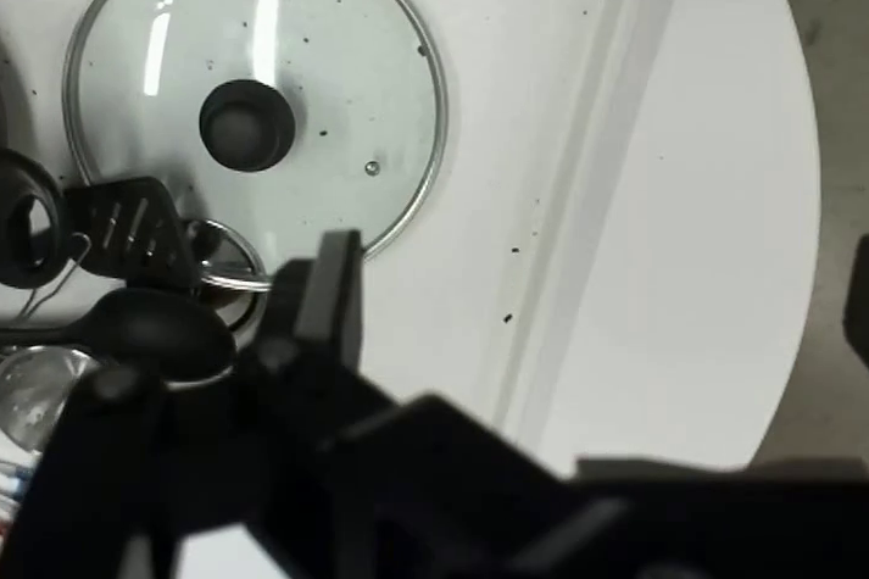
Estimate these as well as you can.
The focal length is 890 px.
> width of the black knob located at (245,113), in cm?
Roughly 5.7 cm.
